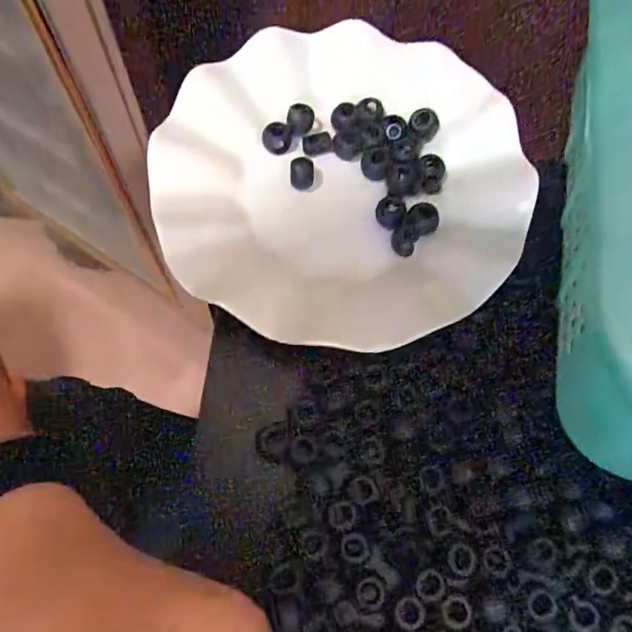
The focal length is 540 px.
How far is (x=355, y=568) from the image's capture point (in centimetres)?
21.3

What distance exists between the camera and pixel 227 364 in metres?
0.225

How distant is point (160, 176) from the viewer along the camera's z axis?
0.261 metres

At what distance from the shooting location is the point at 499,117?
282 mm

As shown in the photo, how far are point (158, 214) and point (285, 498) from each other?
14.2 centimetres

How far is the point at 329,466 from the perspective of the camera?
0.225 meters

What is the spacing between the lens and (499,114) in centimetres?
28.2

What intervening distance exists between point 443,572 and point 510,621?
0.030 metres

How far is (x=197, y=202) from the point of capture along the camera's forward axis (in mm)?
261

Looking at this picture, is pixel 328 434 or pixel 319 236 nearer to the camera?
pixel 328 434

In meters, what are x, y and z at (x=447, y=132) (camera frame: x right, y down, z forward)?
(0.069, -0.097, 0.290)

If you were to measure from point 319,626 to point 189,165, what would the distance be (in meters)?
0.216

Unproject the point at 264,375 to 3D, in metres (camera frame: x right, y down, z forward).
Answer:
(-0.022, 0.025, 0.227)

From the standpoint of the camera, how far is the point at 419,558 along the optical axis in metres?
0.215

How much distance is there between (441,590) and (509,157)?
0.206m

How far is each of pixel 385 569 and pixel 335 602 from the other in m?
0.023

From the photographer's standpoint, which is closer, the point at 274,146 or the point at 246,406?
the point at 246,406

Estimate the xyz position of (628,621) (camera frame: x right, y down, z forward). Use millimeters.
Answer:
(121, 118, 210)

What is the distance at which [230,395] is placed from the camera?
0.733 ft

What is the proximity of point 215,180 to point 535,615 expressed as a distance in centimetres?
23.9
